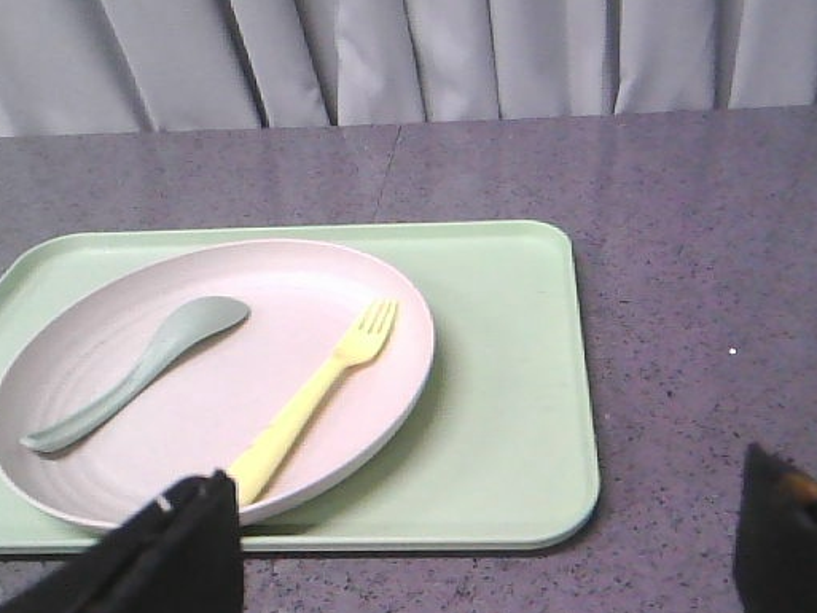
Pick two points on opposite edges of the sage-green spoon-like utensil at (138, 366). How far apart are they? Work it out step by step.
Real span: about 13.8 cm
Edge pixels: (29, 448), (231, 298)
Apparent span = sqrt((231 - 29)^2 + (448 - 298)^2) = 252 px
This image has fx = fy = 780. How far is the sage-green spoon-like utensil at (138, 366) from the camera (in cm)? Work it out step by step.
Distance from the camera = focal length * real span / apparent span = 780 * 13.8 / 252 = 42.7 cm
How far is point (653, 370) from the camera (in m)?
0.428
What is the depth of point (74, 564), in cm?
8.8
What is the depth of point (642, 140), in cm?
65.4
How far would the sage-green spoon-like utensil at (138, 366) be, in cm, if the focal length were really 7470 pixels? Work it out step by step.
Distance from the camera = focal length * real span / apparent span = 7470 * 13.8 / 252 = 409.1 cm
